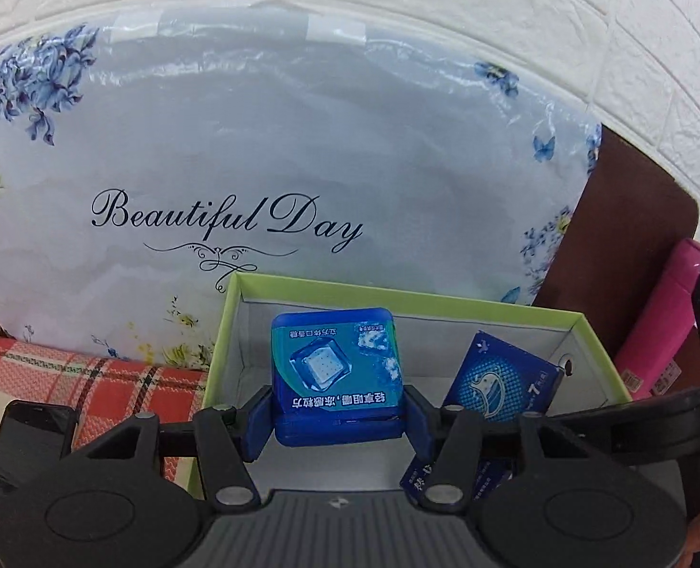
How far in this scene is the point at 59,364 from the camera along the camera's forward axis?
22.0cm

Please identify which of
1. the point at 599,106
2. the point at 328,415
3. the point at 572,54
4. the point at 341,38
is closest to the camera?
the point at 328,415

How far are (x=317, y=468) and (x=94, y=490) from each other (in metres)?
0.188

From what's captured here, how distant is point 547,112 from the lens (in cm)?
17.5

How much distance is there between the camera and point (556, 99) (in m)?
0.173

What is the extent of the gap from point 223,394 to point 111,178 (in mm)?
141

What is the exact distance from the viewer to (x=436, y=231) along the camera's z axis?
216 mm

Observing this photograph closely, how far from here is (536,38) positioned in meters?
0.165

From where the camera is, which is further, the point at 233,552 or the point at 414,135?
the point at 414,135

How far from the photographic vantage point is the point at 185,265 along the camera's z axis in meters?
0.210

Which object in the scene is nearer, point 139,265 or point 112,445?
point 112,445

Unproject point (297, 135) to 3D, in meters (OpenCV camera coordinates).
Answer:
(-0.027, -0.078, 0.174)

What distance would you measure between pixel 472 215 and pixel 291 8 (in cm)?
16.3

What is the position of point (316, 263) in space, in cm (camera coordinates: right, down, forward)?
(-2.1, -1.3, 22.0)

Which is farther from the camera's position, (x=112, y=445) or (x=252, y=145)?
(x=252, y=145)

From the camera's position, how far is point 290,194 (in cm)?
19.3

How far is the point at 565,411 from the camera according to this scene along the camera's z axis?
249mm

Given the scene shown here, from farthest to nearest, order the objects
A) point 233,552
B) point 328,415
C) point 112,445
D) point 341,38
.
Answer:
point 341,38
point 328,415
point 112,445
point 233,552

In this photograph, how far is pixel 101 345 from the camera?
0.241 m

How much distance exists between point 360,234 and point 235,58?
0.124 m

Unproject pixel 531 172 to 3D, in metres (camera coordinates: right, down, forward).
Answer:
(0.116, -0.073, 0.198)

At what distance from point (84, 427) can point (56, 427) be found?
0.077ft

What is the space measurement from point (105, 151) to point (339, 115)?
134 millimetres
